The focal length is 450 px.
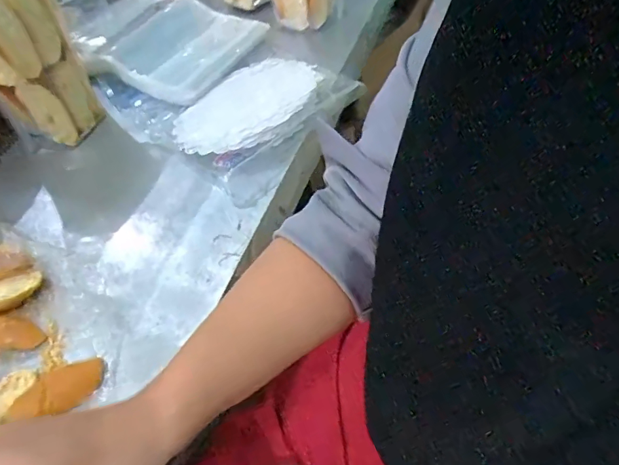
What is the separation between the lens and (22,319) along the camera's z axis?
424 mm

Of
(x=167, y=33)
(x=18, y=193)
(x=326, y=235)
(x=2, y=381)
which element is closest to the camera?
(x=326, y=235)

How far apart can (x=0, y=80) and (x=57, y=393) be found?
345 mm

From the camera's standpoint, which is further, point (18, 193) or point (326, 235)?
point (18, 193)

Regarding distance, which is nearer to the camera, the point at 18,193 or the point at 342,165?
the point at 342,165

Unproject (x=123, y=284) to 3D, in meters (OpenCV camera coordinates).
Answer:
(-0.187, 0.052, 0.448)

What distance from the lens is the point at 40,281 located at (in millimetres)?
438

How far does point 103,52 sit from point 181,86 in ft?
0.48

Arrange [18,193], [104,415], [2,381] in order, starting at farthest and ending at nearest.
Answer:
[18,193], [2,381], [104,415]

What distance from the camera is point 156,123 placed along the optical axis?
0.62 metres

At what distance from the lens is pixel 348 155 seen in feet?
1.02

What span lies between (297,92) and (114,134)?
0.26 meters

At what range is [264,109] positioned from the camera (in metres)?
0.55

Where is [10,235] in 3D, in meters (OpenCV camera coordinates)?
(-0.284, 0.003, 0.421)

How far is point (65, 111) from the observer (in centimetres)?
55.6

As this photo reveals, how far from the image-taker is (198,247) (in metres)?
0.48

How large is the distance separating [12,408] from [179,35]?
543 mm

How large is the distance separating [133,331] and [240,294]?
0.18 m

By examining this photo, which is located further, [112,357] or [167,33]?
[167,33]

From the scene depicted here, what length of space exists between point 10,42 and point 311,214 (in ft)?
1.29

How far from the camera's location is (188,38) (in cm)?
67.5

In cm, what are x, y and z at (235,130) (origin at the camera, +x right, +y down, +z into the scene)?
(-9.0, -12.4, 53.8)

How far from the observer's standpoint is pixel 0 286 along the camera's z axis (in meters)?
0.43
